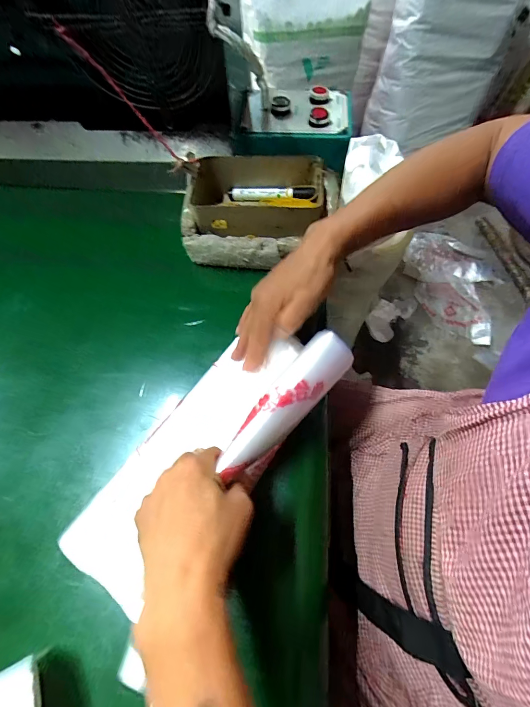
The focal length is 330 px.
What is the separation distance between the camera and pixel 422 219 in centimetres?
33.9

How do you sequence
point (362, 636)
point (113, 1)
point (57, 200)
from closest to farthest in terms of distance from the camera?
1. point (113, 1)
2. point (362, 636)
3. point (57, 200)

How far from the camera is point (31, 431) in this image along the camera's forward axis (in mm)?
379

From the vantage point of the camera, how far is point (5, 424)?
0.383 m

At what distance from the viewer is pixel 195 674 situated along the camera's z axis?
0.168 metres

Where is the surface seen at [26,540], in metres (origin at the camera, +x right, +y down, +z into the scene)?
(-0.231, 0.181, 0.330)

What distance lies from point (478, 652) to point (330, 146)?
53.8 centimetres

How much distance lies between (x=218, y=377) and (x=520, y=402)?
275 mm

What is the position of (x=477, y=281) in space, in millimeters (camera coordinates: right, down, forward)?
(799, -271, 1222)

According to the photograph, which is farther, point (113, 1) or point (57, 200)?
point (57, 200)

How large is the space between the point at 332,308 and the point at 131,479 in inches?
28.77

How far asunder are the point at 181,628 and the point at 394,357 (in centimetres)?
108.1

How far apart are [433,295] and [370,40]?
37.84 inches

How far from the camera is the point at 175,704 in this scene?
165mm

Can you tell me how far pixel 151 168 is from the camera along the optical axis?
1.610ft

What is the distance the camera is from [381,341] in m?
1.144

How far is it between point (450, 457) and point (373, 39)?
1540 mm

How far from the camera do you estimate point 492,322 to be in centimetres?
112.1

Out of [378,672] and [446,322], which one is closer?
[378,672]

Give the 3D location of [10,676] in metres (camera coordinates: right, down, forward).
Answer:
(-0.190, 0.241, 0.258)

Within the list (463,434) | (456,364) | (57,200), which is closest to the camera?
(463,434)

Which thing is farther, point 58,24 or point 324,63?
point 324,63

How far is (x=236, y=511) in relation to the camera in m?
0.236
